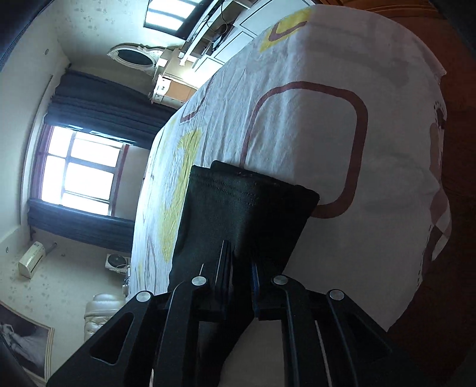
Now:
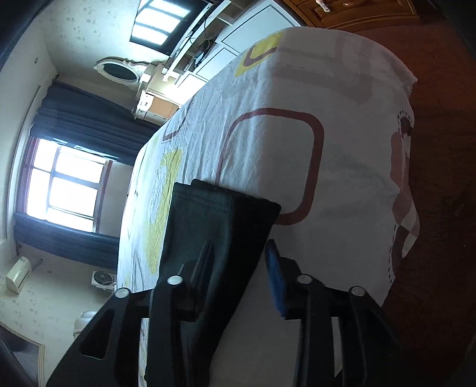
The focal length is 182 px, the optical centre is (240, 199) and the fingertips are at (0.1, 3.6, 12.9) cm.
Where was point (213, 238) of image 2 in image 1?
[236, 229]
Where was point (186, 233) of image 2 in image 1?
[204, 222]
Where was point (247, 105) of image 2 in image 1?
[276, 79]
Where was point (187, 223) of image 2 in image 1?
[206, 211]
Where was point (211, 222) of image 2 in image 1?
[233, 211]
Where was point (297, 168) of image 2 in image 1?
[339, 151]
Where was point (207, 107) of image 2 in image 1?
[229, 85]
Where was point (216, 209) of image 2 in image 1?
[239, 197]
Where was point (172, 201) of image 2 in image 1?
[189, 185]
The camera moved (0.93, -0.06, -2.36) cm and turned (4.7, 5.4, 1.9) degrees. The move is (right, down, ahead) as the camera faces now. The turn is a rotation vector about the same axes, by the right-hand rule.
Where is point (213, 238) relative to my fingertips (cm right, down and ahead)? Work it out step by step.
In image 1: (236, 229)
Lens distortion: small
Corrected for the turn = (236, 229) rotated by (-4.7, -5.4, -1.9) degrees = (220, 245)
Disparity in x = 220 - 213 = 7 px, too small to triangulate
Depth by eye ≈ 14.4 cm
Right of the camera = (x - centre x) · depth / focal length = (213 - 240) · 14.4 / 182 = -2.1 cm
Down from the camera = (y - centre y) · depth / focal length = (238 - 199) · 14.4 / 182 = 3.1 cm
From the fingertips = (right, down, depth) - fingertips = (-2.1, 3.1, 14.4) - (0.1, 3.6, 12.9) = (-2.2, -0.5, 1.5) cm
Between the fingers? no
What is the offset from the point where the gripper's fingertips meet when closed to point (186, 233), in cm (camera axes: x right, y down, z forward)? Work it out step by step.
In image 1: (204, 222)
Lens distortion: small
Corrected for the turn = (204, 222) rotated by (-4.7, -5.4, -1.9) degrees = (186, 240)
Disparity in y = 240 - 233 = 7 px, too small to triangulate
Depth by eye ≈ 18.3 cm
Right of the camera ≈ -5.7 cm
Down from the camera ≈ 3.6 cm
From the fingertips = (right, down, depth) - fingertips = (-5.7, 3.6, 18.3) - (0.1, 3.6, 12.9) = (-5.8, 0.0, 5.4) cm
Between the fingers? no
